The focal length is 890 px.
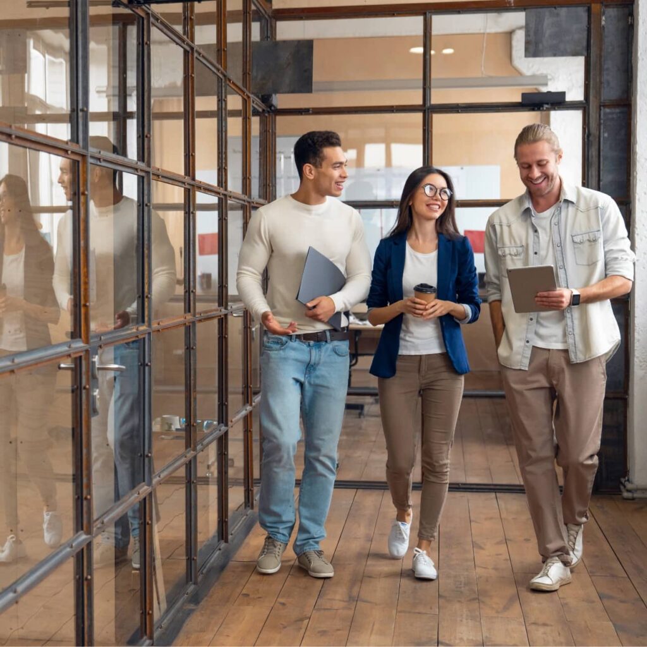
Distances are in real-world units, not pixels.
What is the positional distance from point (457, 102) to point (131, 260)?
2.52 metres

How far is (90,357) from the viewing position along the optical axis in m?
2.01

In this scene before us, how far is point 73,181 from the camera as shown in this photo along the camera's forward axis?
192 cm

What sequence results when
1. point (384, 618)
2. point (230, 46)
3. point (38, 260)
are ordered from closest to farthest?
point (38, 260)
point (384, 618)
point (230, 46)

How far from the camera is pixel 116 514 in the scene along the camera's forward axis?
2.22 meters

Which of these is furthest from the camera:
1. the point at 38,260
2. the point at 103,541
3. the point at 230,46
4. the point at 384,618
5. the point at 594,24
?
the point at 594,24

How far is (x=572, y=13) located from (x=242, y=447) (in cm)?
260

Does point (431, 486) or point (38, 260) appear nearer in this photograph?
point (38, 260)

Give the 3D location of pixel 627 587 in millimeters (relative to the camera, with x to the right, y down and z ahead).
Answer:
(1076, 937, 3139)

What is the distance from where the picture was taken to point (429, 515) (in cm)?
327

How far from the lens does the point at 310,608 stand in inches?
117

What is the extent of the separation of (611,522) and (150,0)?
2.95 metres

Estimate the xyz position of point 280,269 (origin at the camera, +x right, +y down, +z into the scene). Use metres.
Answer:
(-0.16, -0.19, 3.20)

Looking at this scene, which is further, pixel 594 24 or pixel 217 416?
pixel 594 24

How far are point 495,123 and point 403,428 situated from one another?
189 cm

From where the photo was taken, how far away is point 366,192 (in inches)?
178

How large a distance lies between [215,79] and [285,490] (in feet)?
5.02

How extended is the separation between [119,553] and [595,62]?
3.30 meters

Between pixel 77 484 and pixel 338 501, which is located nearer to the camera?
pixel 77 484

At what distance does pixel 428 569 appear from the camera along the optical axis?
10.5 ft

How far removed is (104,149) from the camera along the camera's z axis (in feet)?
6.93

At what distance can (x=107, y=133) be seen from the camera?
214 centimetres

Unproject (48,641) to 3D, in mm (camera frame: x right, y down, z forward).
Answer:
(-572, 661, 1841)
